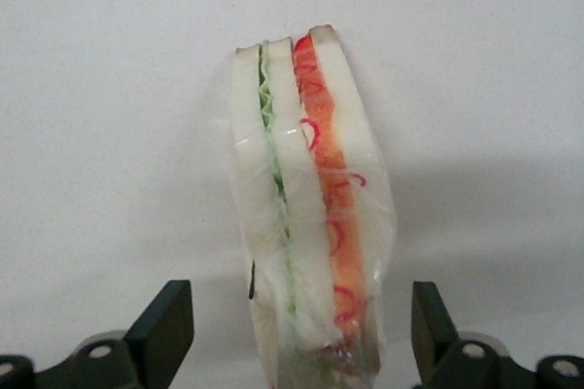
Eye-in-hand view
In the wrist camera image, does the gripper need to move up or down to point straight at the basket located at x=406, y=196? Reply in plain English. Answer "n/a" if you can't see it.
n/a
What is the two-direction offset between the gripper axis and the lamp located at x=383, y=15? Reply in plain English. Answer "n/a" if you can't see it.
n/a
